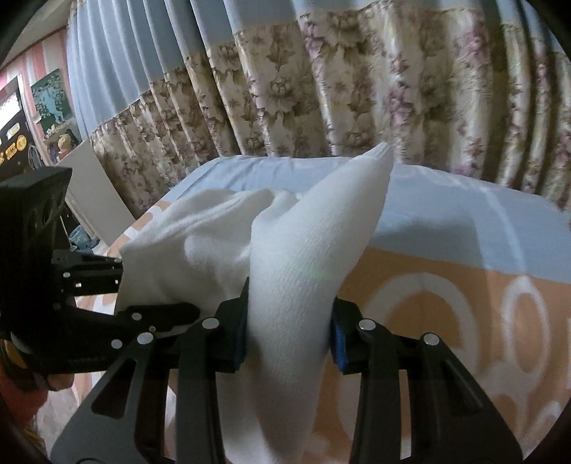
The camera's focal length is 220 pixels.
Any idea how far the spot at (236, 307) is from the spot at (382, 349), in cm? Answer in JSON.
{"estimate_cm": 6.5}
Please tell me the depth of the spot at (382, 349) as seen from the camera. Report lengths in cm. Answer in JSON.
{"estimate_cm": 6.3}
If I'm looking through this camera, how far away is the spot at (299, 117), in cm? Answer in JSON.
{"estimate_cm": 67.9}
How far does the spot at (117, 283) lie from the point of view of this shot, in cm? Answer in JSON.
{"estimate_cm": 13.4}
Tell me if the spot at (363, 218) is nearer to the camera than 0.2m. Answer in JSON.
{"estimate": true}
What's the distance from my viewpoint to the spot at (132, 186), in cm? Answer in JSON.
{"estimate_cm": 136.8}
